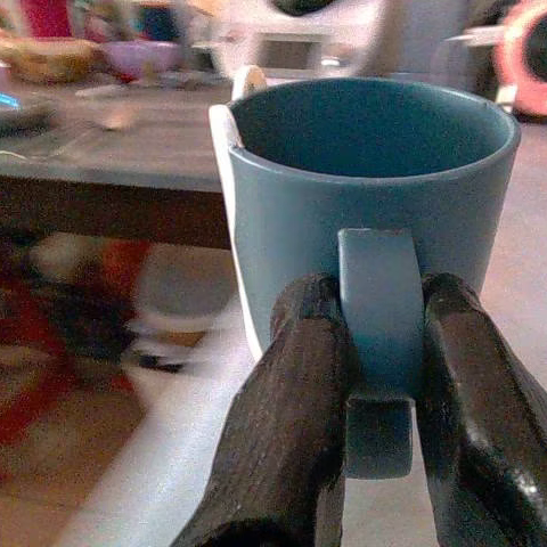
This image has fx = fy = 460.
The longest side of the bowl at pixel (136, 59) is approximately thirteen centimetres.
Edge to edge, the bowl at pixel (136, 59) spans seven centimetres.
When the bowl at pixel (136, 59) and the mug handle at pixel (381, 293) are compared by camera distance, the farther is the bowl.
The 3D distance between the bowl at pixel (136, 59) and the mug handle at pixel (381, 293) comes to ninety-four centimetres.
